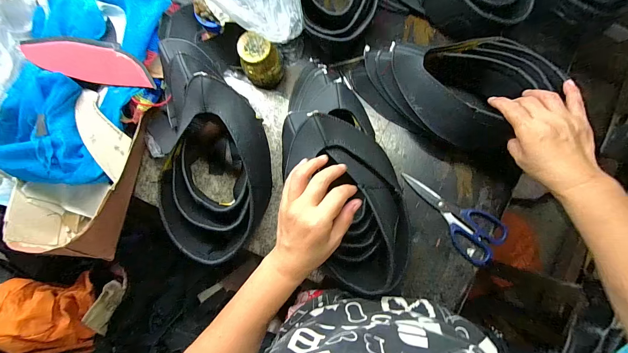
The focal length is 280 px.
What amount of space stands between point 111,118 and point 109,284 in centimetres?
43.6

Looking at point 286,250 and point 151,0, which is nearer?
point 286,250

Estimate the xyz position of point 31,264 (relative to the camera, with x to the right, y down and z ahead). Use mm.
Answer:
(-605, 190, 603)

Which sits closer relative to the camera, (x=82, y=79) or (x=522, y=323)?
(x=82, y=79)

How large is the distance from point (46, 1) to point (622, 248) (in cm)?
83.7

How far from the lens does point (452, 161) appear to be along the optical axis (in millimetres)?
487

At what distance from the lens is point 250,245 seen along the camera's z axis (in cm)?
48.3

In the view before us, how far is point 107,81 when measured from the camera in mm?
448

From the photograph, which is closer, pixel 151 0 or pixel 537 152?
pixel 537 152

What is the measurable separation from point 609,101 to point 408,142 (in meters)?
1.181

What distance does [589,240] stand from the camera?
30.5 centimetres

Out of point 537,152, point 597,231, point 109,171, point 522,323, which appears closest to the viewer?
point 597,231

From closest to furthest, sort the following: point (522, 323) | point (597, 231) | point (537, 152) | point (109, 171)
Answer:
point (597, 231) → point (537, 152) → point (109, 171) → point (522, 323)

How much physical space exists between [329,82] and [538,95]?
0.943 feet

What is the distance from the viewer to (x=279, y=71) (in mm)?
498

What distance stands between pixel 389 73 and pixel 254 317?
0.404 m

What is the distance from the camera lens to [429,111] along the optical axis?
439 mm

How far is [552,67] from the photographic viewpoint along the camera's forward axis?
393 mm

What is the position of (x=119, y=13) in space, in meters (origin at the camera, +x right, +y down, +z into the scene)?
(-0.326, -0.275, 0.473)

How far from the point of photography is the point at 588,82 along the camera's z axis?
1179 mm

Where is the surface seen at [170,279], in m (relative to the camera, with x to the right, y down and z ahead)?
(-0.344, 0.246, 0.674)

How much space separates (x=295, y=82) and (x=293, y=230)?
0.302 m

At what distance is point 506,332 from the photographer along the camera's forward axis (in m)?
0.887
